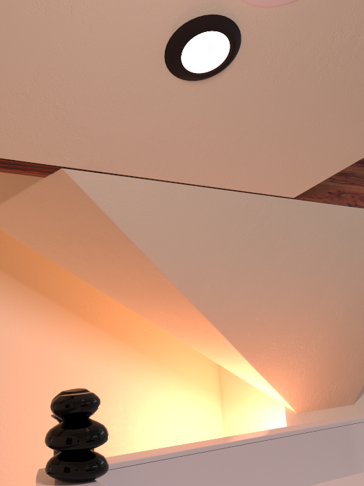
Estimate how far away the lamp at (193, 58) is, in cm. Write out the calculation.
Endpoints: (166, 47), (239, 47)
Physical size ~ 21.9 cm
Size in the image = 239 - 166 = 73 px
Focal length ~ 620 px
Distance = focal length * physical size / size in the image = 620 * 21.9 / 73 = 186.0 cm
